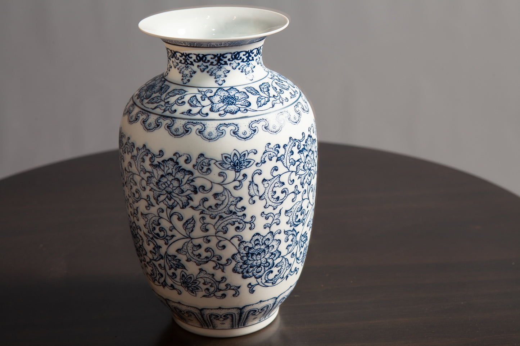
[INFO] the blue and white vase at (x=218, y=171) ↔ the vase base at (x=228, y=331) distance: 16.3 cm.
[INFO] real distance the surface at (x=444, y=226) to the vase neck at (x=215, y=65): 32.5 cm.
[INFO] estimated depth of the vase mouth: 73.0 cm.
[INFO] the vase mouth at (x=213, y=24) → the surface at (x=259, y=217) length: 16.7 cm.
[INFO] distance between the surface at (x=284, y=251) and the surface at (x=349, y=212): 22.1 cm.
